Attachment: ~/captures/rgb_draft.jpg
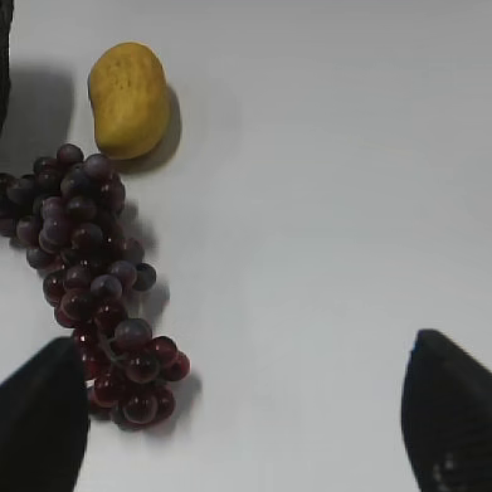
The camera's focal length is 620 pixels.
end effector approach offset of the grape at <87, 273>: 225 millimeters
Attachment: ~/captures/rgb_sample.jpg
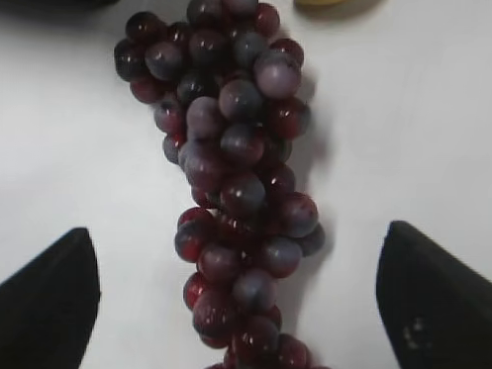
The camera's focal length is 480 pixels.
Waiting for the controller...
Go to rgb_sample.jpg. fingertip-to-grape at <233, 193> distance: 75 millimeters
